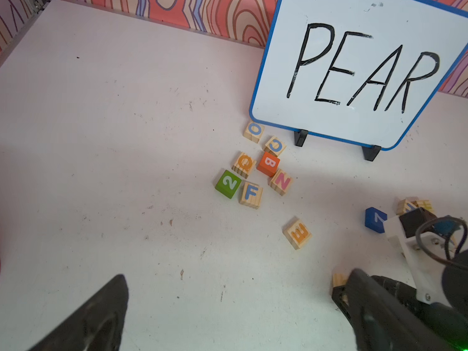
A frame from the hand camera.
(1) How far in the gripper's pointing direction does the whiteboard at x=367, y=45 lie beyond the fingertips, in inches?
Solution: 11.8
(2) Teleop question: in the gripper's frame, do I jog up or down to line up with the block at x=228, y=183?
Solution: down
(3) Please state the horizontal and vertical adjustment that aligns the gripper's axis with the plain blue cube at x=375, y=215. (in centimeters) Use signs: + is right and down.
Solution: (+24.3, +13.7)
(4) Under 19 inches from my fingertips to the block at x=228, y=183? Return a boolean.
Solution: True
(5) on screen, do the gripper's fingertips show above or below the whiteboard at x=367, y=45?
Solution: Below
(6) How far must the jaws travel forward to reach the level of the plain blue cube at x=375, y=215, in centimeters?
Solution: 21.6
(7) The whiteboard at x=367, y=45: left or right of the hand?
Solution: right
